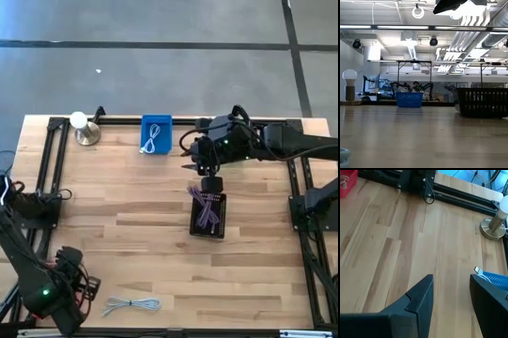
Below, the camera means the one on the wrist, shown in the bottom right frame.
[request] Estimate how much forward motion is left before the fingertips come level with the blue basket at [505, 284]. In millimeters, please. Roughly is fine. Leave out the unit.
[reply] 299
[request] lateral delta fingertips to the blue basket at [505, 284]
In millimeters, please. Roughly is fine.
[reply] right 190
[request] wrist camera vertical offset from the gripper axis to the blue basket at [505, 284]
In millimeters, please. Roughly is fine.
[reply] down 192
